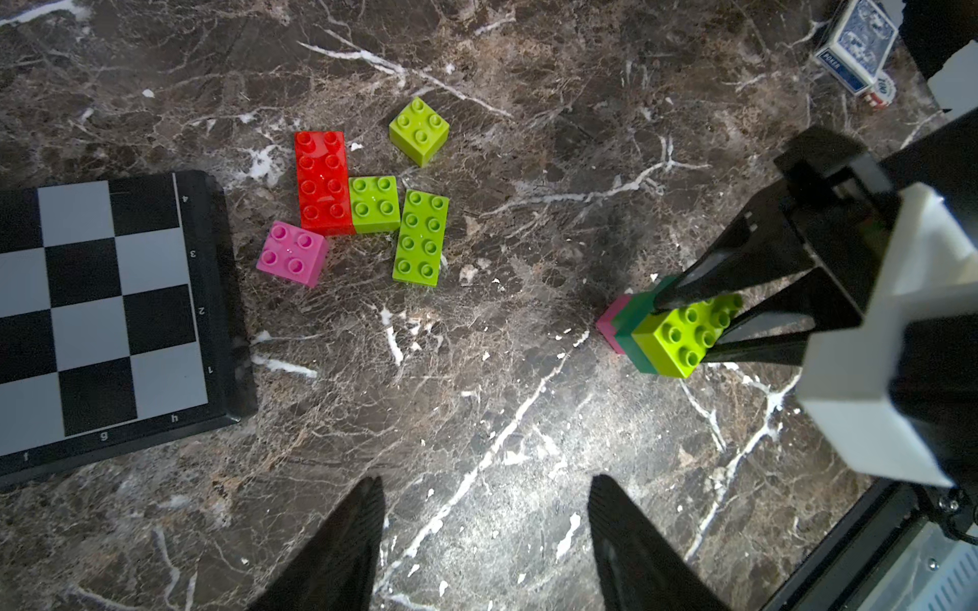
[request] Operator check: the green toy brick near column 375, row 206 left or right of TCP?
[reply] Confirmed: left.
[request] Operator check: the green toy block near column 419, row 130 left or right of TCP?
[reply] Confirmed: left.
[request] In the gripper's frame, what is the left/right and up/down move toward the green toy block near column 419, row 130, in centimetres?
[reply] Move the gripper 4.4 centimetres left and 7.6 centimetres up.
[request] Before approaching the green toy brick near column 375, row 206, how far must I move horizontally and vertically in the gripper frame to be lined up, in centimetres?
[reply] The sideways and vertical offset from the gripper's axis to the green toy brick near column 375, row 206 is 7.2 centimetres left and 3.3 centimetres up.
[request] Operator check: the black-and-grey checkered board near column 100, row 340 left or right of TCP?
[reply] Confirmed: left.
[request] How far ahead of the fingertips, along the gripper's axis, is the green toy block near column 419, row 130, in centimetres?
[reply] Roughly 20.7 centimetres ahead of the tips.
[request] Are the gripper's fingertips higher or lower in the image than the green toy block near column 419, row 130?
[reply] In the image, the gripper's fingertips appear lower than the green toy block near column 419, row 130.
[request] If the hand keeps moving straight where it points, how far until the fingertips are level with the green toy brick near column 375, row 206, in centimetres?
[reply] Close to 17.3 centimetres.
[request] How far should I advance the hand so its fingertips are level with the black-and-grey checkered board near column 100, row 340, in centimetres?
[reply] 9.1 centimetres more.
